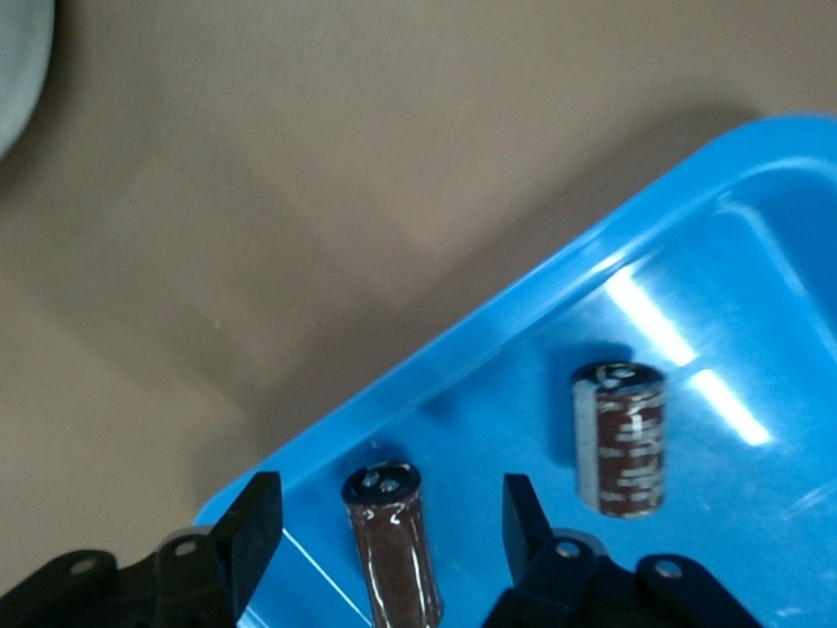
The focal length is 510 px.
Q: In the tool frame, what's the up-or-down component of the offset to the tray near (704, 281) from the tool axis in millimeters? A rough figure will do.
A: up 74
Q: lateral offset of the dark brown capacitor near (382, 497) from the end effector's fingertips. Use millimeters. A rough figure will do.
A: left 4
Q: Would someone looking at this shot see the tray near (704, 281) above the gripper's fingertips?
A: yes
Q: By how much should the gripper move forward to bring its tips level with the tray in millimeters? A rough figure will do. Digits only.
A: 15
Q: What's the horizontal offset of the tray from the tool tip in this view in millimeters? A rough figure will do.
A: right 107
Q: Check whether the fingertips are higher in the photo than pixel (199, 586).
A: yes
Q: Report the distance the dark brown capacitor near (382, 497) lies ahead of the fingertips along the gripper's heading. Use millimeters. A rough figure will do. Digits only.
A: 16
